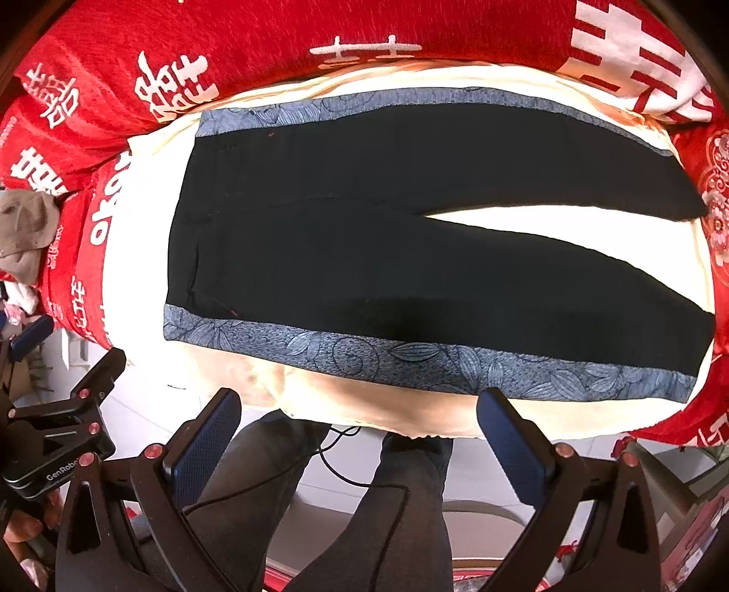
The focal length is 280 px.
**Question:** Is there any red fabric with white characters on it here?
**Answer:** Yes, there is.

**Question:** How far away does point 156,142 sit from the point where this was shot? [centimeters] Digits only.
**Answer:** 39.2

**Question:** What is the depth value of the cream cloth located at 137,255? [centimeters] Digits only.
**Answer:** 38.4

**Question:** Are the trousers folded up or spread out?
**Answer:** The trousers are spread out flat.

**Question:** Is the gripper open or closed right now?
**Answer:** The gripper is open, with its jaws spread apart.

